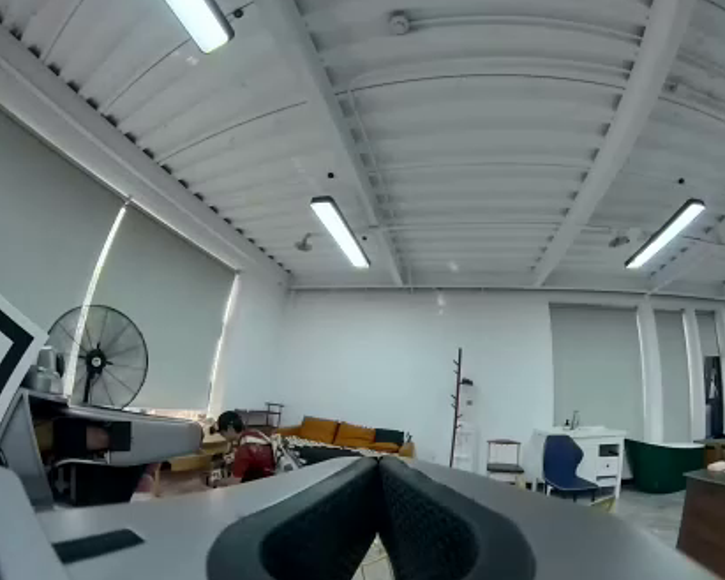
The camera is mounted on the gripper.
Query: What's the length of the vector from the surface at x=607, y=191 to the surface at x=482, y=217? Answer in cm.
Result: 121 centimeters.
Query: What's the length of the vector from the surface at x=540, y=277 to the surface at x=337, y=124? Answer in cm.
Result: 297 centimeters.
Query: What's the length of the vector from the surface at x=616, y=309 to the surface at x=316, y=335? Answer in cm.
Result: 461 centimeters.
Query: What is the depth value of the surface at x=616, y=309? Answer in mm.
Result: 2962 millimeters.
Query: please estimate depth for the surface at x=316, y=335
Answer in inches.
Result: 164 inches.
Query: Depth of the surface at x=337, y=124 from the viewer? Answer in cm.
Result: 170 centimeters.
